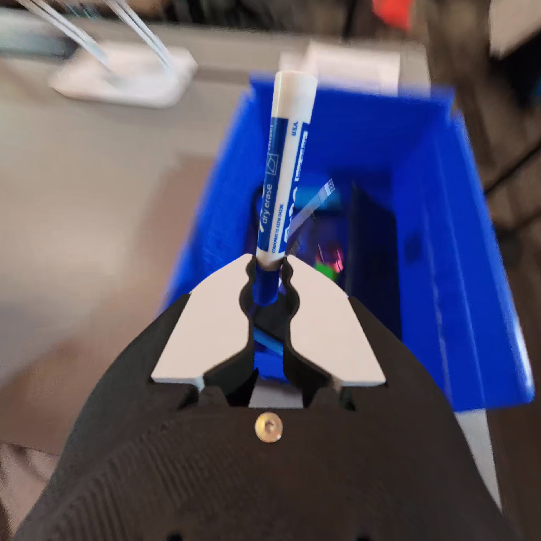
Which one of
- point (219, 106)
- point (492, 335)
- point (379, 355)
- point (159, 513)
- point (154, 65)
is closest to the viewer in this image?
point (159, 513)

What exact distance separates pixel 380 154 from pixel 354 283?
0.629ft

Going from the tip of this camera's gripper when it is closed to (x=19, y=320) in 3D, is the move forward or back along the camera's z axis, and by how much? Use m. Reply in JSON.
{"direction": "forward", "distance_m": 0.099}

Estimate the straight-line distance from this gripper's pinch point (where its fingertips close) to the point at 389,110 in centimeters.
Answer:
24.3

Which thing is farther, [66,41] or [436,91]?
[436,91]

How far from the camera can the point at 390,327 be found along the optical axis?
0.226 meters

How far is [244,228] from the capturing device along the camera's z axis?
0.266 m

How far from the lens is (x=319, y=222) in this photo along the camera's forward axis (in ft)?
0.898

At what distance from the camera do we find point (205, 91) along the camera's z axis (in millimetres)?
417

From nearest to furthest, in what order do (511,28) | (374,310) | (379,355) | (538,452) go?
(379,355), (374,310), (538,452), (511,28)

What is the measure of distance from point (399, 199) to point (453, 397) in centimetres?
22.4

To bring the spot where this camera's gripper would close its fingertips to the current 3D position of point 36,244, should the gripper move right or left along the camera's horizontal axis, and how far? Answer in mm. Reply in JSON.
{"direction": "left", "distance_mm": 292}

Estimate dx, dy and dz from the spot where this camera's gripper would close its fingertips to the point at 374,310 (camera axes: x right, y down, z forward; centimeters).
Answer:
(10.2, 4.6, 7.7)

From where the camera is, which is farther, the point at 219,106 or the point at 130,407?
the point at 219,106

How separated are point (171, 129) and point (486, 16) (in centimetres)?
346.1

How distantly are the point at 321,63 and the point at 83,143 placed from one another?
18.01 inches

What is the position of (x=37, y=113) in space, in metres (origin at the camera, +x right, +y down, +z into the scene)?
(-0.403, -0.271, 0.393)

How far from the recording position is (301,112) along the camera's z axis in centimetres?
9.7

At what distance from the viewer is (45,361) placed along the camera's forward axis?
227 millimetres

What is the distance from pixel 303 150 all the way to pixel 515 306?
137.3cm

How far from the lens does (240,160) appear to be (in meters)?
0.237

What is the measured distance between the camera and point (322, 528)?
0.124ft

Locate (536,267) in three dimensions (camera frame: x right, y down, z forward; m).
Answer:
(1.231, -0.014, 1.048)

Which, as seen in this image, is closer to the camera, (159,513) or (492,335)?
(159,513)

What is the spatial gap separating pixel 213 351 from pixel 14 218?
40.6cm

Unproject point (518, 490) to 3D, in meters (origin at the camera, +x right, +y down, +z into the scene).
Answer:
(0.824, 0.733, 0.755)

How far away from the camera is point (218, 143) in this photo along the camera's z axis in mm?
359
